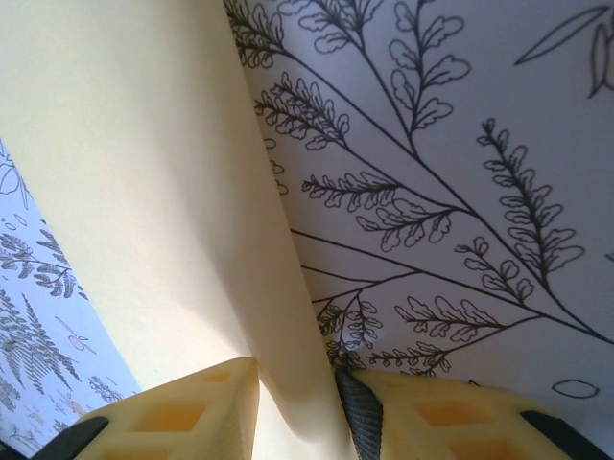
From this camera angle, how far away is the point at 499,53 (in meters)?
0.047

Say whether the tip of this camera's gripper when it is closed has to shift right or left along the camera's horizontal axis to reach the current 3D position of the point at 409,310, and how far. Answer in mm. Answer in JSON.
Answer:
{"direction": "right", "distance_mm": 18}

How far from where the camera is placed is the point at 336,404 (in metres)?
0.092

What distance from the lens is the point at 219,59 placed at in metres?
0.061

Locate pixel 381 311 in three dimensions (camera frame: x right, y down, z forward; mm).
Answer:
(14, 16, 75)

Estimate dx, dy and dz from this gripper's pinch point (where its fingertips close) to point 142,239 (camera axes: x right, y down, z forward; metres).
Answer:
(-0.044, -0.033, 0.003)

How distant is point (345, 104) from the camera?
0.192 ft

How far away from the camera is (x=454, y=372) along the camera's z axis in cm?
7.4

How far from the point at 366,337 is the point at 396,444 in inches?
0.81

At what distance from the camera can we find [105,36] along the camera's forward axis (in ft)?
0.231

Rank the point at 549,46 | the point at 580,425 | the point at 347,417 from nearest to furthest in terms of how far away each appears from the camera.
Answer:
the point at 549,46 → the point at 580,425 → the point at 347,417

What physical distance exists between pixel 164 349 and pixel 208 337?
1.10 inches

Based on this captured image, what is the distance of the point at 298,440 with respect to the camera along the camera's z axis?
0.330 ft

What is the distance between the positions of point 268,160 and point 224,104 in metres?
0.012

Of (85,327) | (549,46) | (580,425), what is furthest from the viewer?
(85,327)

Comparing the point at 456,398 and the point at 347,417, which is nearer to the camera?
the point at 456,398

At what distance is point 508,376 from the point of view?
69 mm

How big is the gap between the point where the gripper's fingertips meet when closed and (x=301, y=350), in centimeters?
1.2

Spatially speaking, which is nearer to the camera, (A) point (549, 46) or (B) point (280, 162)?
(A) point (549, 46)

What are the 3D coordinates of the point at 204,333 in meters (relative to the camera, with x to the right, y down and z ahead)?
(-0.029, 0.028, 0.102)

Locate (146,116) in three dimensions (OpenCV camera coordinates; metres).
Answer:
(-0.033, -0.023, 0.075)

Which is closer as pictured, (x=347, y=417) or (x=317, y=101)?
(x=317, y=101)

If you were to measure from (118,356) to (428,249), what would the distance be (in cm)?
13.0

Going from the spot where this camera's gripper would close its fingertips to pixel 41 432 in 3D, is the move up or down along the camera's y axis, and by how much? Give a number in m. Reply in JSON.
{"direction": "down", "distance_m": 0.107}

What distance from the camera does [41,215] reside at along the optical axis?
117 mm
